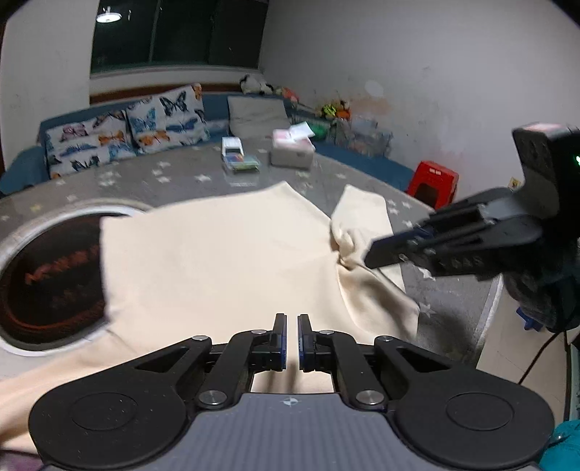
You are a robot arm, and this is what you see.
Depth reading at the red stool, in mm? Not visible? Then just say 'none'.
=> approximately 1607 mm
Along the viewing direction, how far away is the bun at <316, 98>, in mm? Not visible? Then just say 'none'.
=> none
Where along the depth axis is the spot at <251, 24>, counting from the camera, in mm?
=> approximately 2323 mm
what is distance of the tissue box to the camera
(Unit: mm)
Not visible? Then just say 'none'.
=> approximately 518 mm
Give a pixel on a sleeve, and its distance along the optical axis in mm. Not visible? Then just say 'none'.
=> <348, 243>, 274 mm
